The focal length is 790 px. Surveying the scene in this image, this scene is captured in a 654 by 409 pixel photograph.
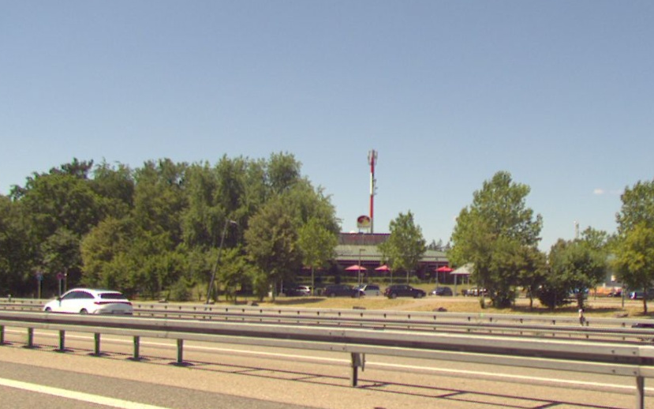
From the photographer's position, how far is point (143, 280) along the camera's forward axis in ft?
250

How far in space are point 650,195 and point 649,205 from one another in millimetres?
1392

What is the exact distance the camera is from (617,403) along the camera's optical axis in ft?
31.5

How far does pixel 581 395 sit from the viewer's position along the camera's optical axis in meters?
10.2

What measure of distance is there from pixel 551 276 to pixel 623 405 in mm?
38996

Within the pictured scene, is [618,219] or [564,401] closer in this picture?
[564,401]

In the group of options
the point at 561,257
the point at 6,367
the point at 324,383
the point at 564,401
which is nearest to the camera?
the point at 564,401

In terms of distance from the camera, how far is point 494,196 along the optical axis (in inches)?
3051

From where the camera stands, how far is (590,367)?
7.87m

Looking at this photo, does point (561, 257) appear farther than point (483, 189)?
No

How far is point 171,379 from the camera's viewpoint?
462 inches

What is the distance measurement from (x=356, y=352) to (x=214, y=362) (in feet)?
17.0

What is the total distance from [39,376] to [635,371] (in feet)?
29.2

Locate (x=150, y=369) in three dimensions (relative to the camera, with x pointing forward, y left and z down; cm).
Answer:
(1305, 293, 267)

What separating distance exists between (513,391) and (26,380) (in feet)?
23.3

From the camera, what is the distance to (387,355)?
9.71 meters

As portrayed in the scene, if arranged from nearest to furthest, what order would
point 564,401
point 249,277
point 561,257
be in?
point 564,401, point 561,257, point 249,277

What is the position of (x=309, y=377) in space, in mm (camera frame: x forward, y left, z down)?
(12179, 260, 2621)

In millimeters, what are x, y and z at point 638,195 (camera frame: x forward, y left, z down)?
(66243, -26514, -730)

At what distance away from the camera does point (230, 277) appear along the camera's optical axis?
65.4m

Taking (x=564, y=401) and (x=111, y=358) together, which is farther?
(x=111, y=358)

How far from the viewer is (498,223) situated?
3029 inches

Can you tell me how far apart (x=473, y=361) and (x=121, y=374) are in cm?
597
